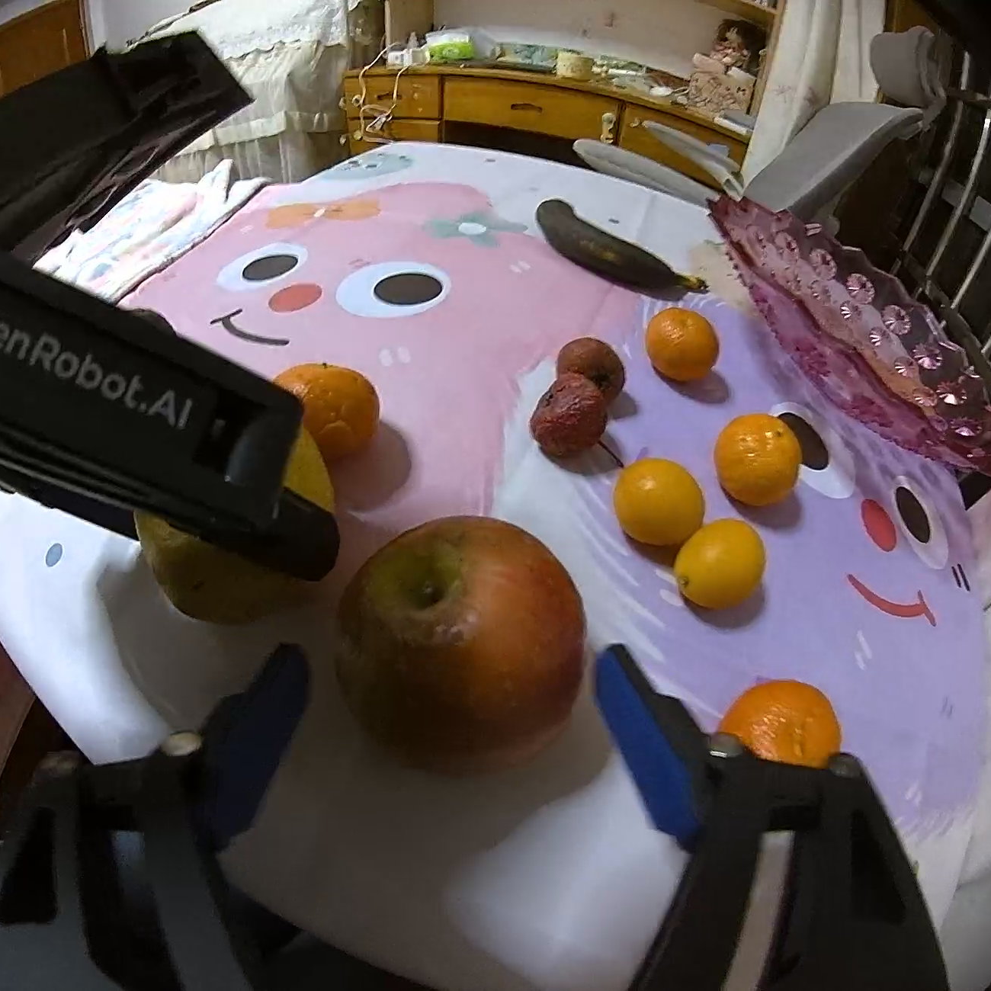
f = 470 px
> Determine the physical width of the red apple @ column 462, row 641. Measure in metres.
0.060m
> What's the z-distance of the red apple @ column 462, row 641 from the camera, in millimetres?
98mm
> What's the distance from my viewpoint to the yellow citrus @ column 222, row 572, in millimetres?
114mm
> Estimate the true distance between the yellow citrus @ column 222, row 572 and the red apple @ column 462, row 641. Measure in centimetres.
6.7cm
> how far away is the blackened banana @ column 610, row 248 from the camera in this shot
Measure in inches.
9.8in
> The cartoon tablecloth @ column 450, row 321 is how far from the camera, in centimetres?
23.6cm
